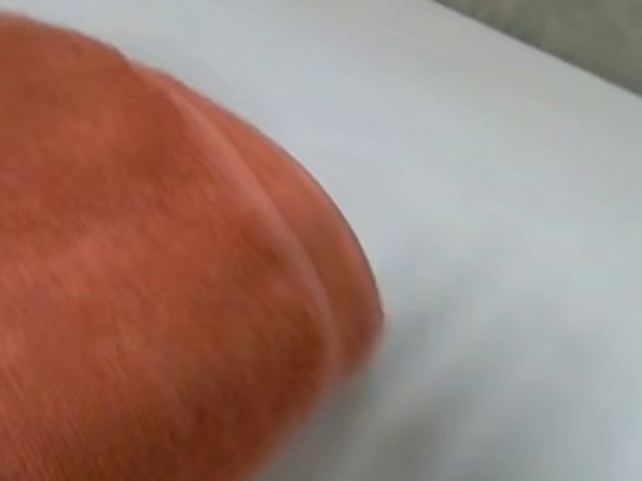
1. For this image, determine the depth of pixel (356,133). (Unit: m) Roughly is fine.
approx. 0.44 m
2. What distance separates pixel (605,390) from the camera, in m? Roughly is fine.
approx. 0.33 m
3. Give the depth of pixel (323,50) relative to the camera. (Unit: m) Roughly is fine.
approx. 0.53 m
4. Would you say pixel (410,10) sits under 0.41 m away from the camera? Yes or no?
no
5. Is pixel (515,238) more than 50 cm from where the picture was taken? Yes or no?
no
